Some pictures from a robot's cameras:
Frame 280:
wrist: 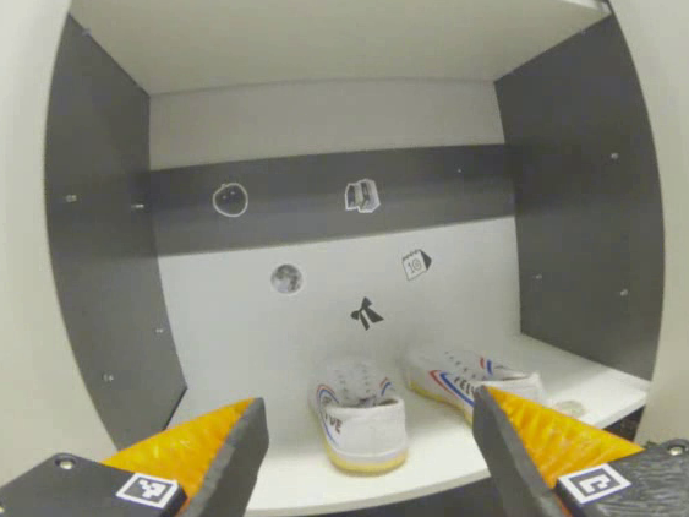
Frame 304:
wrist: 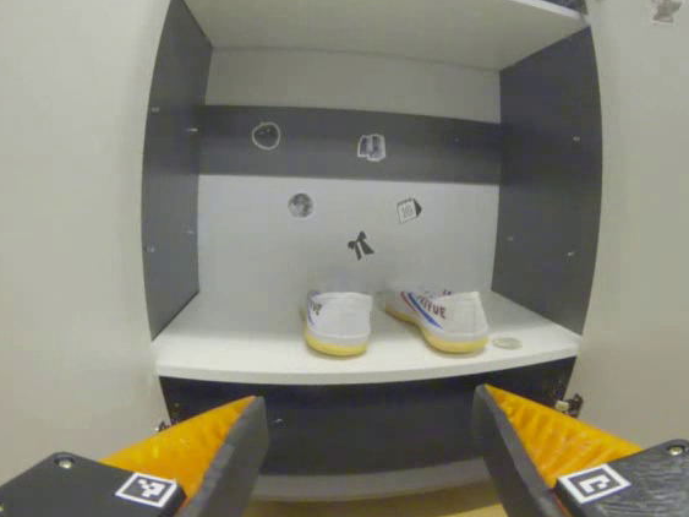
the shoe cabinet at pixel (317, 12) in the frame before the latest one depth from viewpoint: 302 mm
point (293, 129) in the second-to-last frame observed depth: 482 mm
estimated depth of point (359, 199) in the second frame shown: 625 mm
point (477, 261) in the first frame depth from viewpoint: 537 mm
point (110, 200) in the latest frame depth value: 292 mm
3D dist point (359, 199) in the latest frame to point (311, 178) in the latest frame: 86 mm
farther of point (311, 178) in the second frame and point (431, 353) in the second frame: Point (311, 178) in the second frame
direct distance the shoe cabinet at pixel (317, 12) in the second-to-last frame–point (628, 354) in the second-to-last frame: 543 mm
